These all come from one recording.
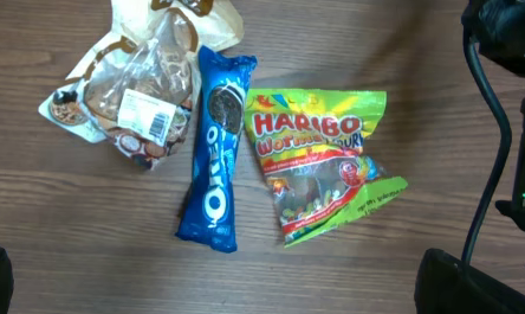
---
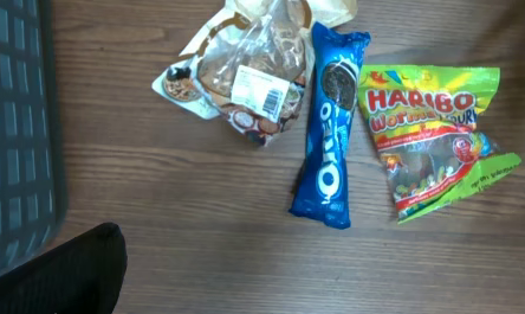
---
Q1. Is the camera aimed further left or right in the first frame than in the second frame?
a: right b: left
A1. a

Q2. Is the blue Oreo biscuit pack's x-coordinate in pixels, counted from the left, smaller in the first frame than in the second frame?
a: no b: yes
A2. b

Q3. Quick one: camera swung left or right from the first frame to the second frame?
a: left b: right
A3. a

